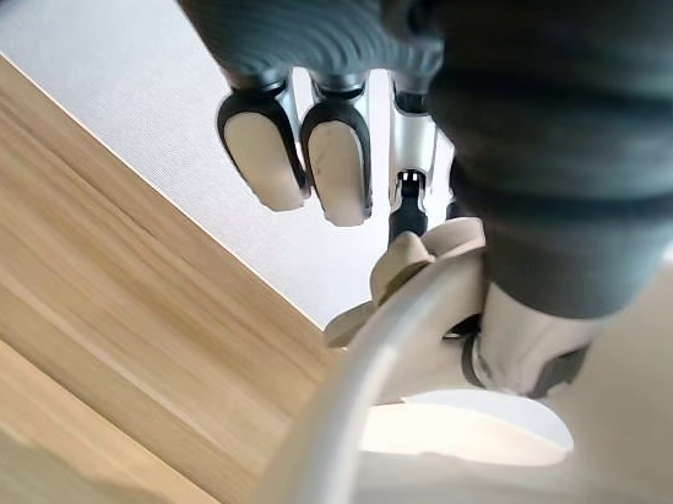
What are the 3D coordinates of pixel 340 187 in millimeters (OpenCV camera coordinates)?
(1, -18, 104)

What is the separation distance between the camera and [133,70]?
0.598 feet

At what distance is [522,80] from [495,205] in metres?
0.018

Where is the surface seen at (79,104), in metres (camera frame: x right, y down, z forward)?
(-0.113, -0.065, 0.175)

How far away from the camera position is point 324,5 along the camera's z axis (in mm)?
63

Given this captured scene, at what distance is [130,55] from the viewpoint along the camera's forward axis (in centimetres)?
18.3

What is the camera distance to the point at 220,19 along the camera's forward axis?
0.228 feet

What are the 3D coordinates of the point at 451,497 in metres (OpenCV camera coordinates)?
(0.033, 0.070, 0.103)

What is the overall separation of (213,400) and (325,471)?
9.3 cm

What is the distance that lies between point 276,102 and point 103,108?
0.130 m

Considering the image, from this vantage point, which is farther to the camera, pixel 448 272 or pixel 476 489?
pixel 476 489

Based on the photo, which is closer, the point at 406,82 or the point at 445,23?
the point at 445,23

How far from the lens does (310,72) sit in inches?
3.30

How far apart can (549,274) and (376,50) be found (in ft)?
0.173

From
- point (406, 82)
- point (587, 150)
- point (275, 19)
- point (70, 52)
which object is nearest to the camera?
point (587, 150)

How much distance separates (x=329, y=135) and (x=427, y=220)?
0.163ft

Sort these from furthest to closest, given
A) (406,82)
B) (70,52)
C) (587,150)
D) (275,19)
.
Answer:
(70,52)
(406,82)
(275,19)
(587,150)

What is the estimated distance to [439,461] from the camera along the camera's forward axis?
0.399 ft

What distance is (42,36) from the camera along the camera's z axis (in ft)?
0.574

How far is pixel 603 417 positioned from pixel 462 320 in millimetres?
52

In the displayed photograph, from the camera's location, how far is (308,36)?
70 mm

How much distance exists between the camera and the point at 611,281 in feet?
0.187

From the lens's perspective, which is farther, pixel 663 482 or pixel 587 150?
pixel 663 482
